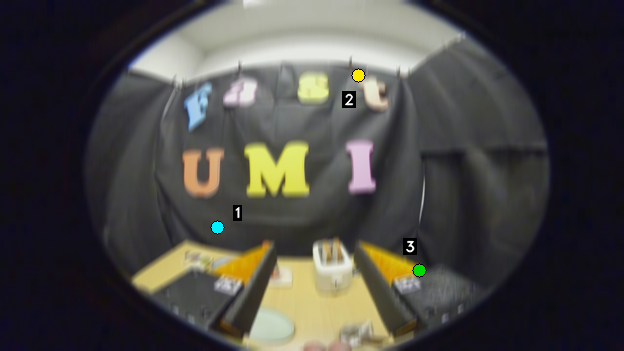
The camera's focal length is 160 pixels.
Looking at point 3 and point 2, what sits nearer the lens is point 3.
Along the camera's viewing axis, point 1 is 30.1 inches out.
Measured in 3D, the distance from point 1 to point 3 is 39.4 inches.
